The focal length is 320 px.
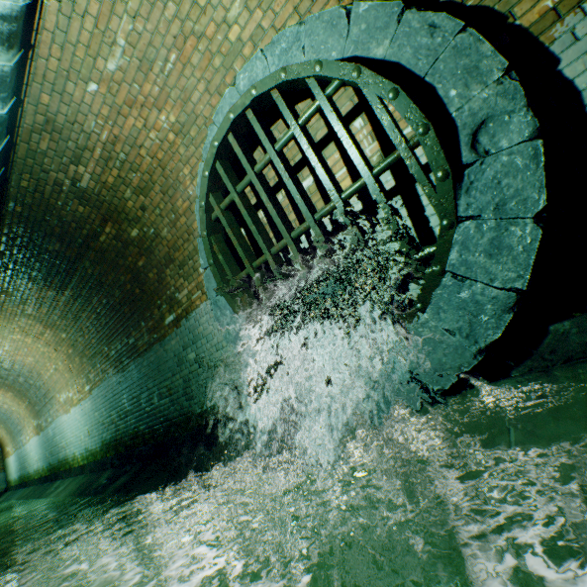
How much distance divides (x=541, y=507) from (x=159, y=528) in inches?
114

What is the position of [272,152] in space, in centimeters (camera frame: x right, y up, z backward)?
(-18, 124, -278)

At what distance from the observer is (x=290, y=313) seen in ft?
11.4

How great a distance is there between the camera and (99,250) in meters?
5.62

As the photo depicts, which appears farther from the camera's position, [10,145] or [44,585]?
[10,145]

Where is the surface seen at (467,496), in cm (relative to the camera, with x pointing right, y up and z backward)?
(81, -94, -149)

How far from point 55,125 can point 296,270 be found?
355 cm

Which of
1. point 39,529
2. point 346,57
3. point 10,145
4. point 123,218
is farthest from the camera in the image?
point 39,529

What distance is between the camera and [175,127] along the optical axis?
3773mm

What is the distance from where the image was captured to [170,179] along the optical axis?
4242 mm

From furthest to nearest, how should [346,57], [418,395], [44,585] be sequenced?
[44,585], [346,57], [418,395]

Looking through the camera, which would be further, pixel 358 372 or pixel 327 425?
pixel 327 425

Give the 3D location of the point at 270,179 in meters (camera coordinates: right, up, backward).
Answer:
(-0.25, 1.26, -3.50)

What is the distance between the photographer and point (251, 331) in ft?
11.3

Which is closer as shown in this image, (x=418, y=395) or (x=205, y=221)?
(x=418, y=395)

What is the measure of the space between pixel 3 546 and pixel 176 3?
26.5ft

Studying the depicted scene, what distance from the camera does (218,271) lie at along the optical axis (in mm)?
3518

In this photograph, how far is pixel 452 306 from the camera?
2126mm

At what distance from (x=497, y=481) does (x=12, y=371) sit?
14562 mm

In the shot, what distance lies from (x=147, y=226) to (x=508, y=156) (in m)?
4.62

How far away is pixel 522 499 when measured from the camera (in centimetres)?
133

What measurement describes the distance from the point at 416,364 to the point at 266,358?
5.14 feet

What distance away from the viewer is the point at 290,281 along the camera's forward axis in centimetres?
314
